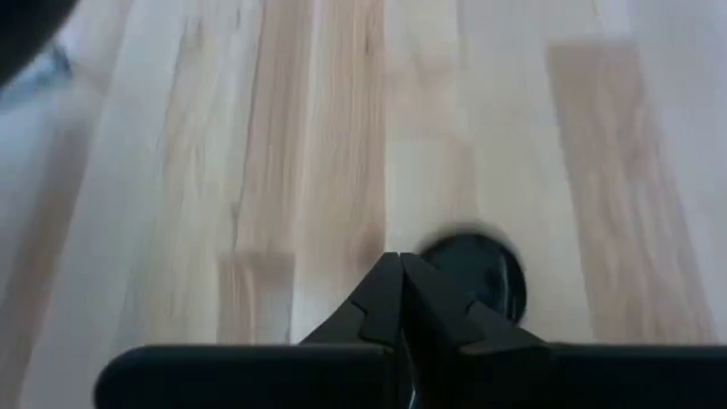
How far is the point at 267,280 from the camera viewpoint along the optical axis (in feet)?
0.586

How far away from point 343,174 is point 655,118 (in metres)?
0.157

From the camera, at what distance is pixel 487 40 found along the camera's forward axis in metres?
0.209

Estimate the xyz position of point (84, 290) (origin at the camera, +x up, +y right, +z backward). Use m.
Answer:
(-0.044, -0.143, -0.189)

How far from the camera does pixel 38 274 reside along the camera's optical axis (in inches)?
7.69

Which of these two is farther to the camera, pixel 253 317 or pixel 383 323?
pixel 253 317

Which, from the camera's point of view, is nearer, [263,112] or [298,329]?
[298,329]

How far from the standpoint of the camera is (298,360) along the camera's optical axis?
3.5 centimetres

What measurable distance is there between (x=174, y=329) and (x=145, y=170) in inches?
3.60

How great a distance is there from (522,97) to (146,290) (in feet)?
0.709

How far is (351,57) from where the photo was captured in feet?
0.710

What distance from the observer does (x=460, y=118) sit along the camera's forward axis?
194 mm

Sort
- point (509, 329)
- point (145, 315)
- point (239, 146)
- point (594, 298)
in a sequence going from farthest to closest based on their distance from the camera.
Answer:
1. point (239, 146)
2. point (145, 315)
3. point (594, 298)
4. point (509, 329)

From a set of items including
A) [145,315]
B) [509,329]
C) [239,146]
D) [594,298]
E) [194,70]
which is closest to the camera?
[509,329]

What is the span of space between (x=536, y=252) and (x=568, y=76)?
9.9 centimetres

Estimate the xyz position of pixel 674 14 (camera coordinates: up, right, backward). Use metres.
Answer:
(0.103, 0.169, -0.198)

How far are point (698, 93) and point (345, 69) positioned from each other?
182 mm

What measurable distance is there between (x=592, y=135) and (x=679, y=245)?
62 millimetres

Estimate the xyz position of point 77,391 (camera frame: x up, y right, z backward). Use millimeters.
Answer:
(-87, -134, -172)

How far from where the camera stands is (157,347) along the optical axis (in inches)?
1.40

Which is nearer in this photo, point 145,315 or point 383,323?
point 383,323

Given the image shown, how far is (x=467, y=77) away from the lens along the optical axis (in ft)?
0.663

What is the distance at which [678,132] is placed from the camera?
0.176 metres
